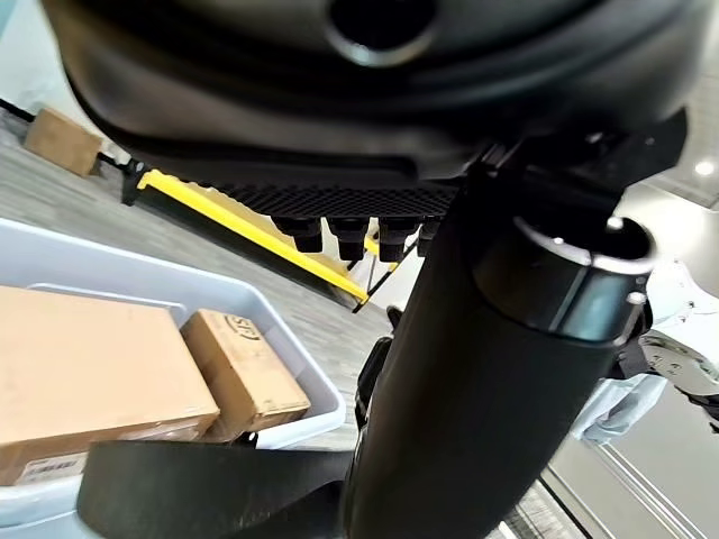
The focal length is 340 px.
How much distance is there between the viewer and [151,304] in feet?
2.040

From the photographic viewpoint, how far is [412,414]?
0.078 meters

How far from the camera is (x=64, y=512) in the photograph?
278mm

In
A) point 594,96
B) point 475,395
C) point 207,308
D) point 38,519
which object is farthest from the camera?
point 207,308

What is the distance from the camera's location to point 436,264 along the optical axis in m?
0.071

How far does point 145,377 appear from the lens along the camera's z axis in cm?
51.6

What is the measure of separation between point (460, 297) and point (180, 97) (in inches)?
2.22

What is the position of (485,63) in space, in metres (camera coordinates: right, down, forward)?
(0.015, -0.029, 0.045)

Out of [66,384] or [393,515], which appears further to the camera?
[66,384]

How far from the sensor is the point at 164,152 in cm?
5.7

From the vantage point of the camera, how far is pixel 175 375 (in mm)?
561

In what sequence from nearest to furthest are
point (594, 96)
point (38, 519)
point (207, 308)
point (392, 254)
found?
point (594, 96) → point (392, 254) → point (38, 519) → point (207, 308)

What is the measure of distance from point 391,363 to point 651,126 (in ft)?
0.221

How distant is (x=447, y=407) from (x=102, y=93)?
3.17 inches

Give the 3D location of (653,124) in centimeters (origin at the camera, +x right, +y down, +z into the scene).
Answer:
(4.2, -2.4, 5.2)

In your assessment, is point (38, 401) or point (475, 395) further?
point (38, 401)

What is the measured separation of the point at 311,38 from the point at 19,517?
397 millimetres

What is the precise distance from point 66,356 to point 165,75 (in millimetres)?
570

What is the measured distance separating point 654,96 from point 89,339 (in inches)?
25.37

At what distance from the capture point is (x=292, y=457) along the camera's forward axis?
14.8 cm

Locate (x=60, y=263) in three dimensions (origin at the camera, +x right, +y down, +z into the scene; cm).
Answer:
(-45.7, -2.7, 48.9)

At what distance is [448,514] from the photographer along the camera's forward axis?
0.086 metres
